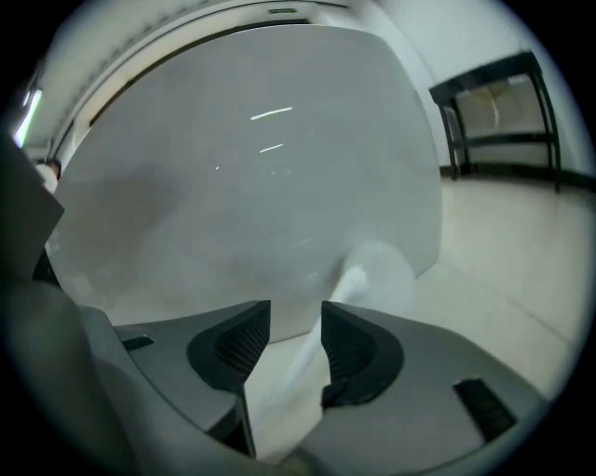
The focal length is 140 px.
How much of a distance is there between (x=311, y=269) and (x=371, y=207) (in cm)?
13.8

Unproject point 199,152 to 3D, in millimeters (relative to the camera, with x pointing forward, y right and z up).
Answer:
(141, -120, 103)

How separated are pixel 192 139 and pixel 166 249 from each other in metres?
0.155

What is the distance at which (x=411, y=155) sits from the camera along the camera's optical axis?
0.214m

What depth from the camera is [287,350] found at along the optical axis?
0.209m

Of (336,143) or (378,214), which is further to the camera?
(378,214)

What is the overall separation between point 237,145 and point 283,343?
327 mm

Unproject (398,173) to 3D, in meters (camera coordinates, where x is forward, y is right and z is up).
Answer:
(0.211, 0.186, 0.113)

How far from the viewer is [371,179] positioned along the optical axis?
0.200m

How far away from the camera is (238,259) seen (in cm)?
18.9

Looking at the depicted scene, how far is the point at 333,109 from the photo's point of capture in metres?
0.163

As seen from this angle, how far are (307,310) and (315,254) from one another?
10.6 centimetres

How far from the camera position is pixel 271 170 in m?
0.168

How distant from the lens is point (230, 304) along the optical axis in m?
0.204

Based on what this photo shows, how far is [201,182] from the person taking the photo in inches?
6.00

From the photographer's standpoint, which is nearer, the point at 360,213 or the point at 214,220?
the point at 214,220

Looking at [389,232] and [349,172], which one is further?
[389,232]

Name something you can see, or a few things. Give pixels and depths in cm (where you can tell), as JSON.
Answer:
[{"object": "tub wall", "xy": [234, 187], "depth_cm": 16.4}, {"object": "white handle", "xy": [298, 373]}]
